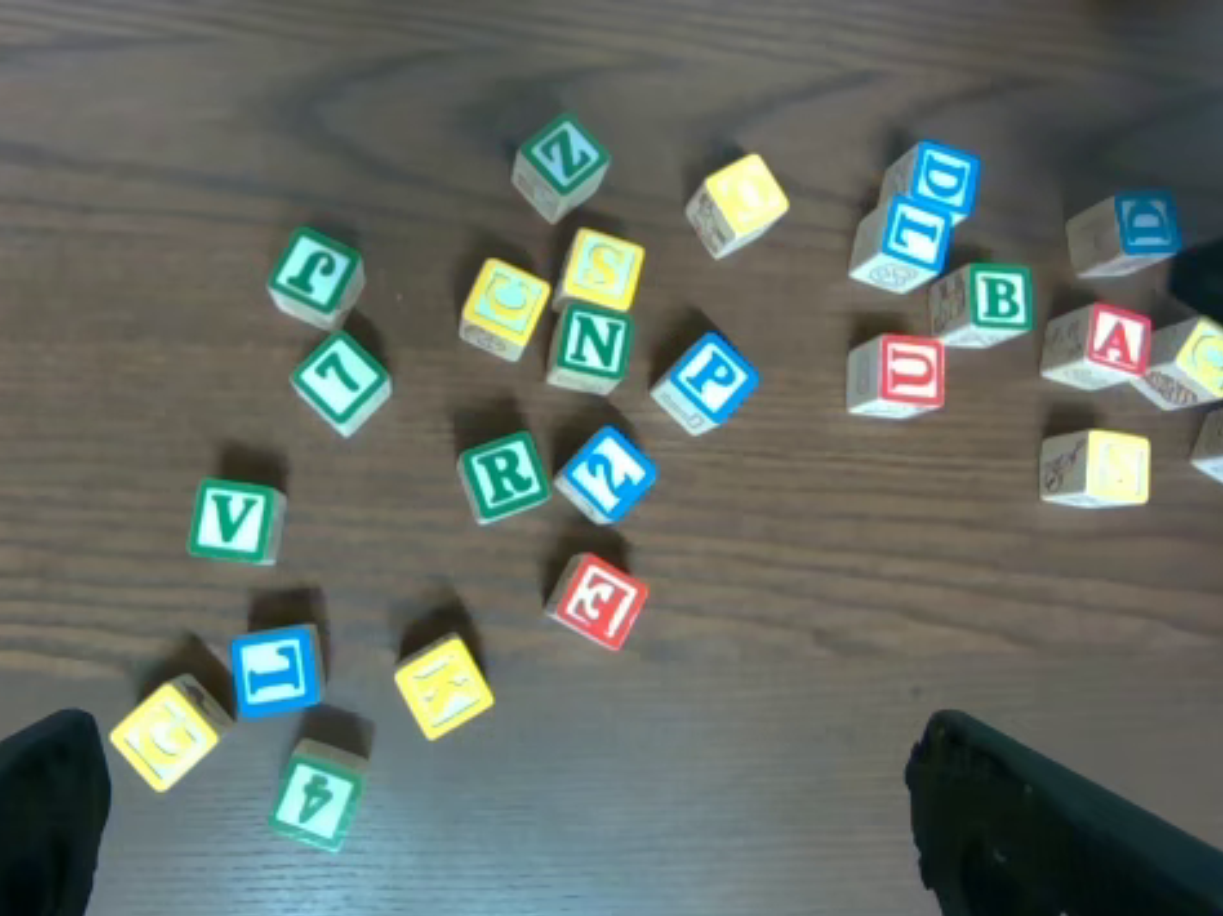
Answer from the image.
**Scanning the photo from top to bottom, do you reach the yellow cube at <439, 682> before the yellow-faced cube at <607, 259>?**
No

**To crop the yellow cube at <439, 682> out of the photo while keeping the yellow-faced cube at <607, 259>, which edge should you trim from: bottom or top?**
Bottom

